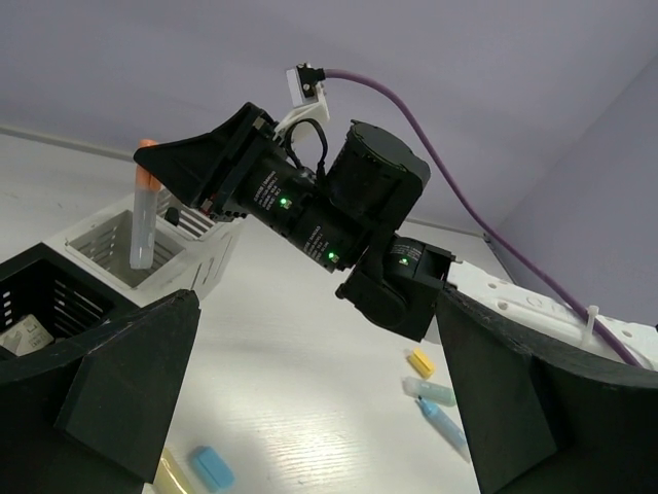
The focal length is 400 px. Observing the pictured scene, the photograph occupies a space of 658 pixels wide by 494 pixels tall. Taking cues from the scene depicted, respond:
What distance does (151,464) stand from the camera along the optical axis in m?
0.113

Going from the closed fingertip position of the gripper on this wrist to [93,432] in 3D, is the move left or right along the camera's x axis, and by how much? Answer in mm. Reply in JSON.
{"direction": "left", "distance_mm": 46}

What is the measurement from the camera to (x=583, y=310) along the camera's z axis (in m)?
0.317

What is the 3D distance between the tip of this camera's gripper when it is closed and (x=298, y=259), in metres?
0.529

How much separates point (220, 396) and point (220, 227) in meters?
0.191

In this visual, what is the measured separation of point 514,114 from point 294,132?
0.675 m

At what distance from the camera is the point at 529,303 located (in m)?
0.317

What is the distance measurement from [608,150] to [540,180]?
0.164 metres

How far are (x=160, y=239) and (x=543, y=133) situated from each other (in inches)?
33.53

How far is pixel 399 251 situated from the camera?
327mm

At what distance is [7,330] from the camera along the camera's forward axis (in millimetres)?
326

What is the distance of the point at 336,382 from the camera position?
536mm

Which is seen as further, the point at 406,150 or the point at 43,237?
the point at 43,237

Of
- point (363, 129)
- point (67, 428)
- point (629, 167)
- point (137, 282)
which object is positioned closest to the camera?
point (67, 428)

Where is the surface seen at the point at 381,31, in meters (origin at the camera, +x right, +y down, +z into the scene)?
(0.083, -0.366, 0.661)

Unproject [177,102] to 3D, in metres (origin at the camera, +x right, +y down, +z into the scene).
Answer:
(-0.258, -0.251, 0.667)

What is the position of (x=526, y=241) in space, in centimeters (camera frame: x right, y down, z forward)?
(49.4, -2.9, 101.4)

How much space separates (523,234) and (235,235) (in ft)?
2.649

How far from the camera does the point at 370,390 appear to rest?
550mm

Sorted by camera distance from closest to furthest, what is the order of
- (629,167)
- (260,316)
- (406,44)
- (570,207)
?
1. (260,316)
2. (406,44)
3. (629,167)
4. (570,207)

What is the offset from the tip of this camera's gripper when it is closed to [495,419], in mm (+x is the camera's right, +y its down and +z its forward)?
(46, 25, -51)

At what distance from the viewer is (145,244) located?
1.184ft

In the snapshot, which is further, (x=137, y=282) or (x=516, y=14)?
(x=516, y=14)

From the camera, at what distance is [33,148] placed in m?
0.590

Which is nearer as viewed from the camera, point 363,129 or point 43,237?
point 363,129

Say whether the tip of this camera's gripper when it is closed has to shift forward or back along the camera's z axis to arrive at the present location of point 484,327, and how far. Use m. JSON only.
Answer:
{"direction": "back", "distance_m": 0.046}

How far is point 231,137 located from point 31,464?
0.280 meters
